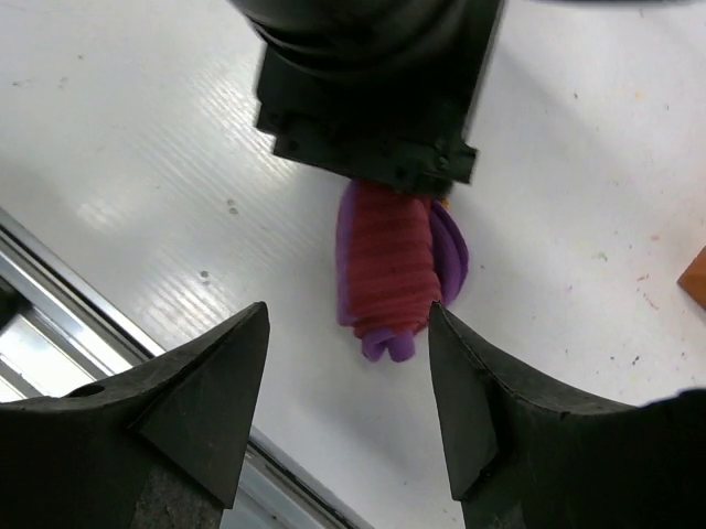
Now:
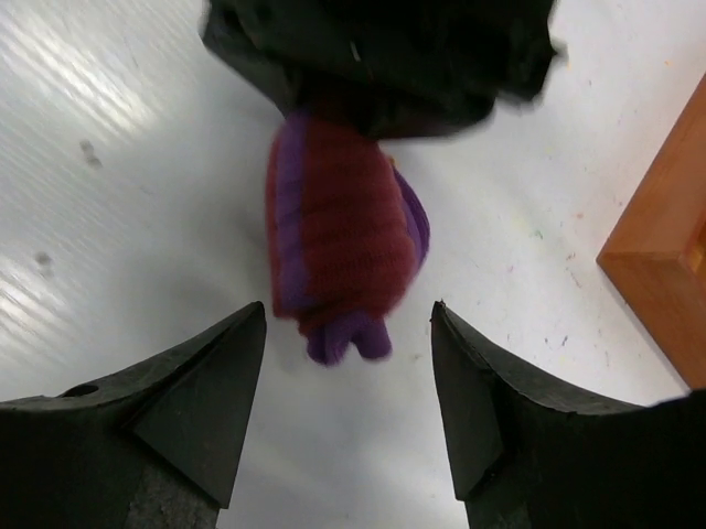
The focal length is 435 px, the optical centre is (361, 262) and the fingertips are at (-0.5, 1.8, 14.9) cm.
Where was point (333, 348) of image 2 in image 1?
[370, 353]
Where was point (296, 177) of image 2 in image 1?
[348, 232]
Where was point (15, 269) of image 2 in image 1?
[188, 278]
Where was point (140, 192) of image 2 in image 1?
[261, 231]
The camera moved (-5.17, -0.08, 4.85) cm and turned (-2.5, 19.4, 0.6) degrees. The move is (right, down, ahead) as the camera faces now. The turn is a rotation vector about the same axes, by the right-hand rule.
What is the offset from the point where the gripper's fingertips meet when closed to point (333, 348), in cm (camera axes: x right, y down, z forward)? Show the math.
Match in image 1: (370, 353)
Lens distortion: small
Corrected for the turn = (370, 353) rotated by (2.5, -19.4, -0.6) degrees = (219, 338)
Disparity in x = 219 − 333 = -114 px
Pixels from centre = 219 − 361 = -142 px
Depth = (focal length × move right − pixels from centre × move ahead) / disparity = (435 × (-5.17) − (-142) × 4.85) / (-114) = (-2248.95 − (-688.7)) / (-114) = -1560.25 / (-114) = 13.7 cm
Right of the camera = (x − centre x) × depth / focal length = (333 − 361) × 13.7 / 435 = -0.9 cm
Down from the camera = (y − centre y) × depth / focal length = (348 − 262) × 13.7 / 435 = 2.7 cm
Offset = (right, down, depth) − fingertips = (-0.9, 2.7, 13.7) − (-0.5, 1.8, 14.9) = (-0.4, 0.9, -1.2) cm
Between the fingers? yes
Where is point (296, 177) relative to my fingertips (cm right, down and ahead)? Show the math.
Match in image 1: (348, 232)
Lens distortion: small
Corrected for the turn = (348, 232) rotated by (2.5, -19.4, -0.6) degrees = (192, 211)
Disparity in x = 192 − 296 = -104 px
Pixels from centre = 192 − 361 = -169 px
Depth = (focal length × move right − pixels from centre × move ahead) / disparity = (435 × (-5.17) − (-169) × 4.85) / (-104) = (-2248.95 − (-819.65)) / (-104) = -1429.3 / (-104) = 13.7 cm
Right of the camera = (x − centre x) × depth / focal length = (296 − 361) × 13.7 / 435 = -2.0 cm
Down from the camera = (y − centre y) × depth / focal length = (177 − 262) × 13.7 / 435 = -2.7 cm
Offset = (right, down, depth) − fingertips = (-2.0, -2.7, 13.7) − (-0.5, 1.8, 14.9) = (-1.5, -4.5, -1.2) cm
Between the fingers? no
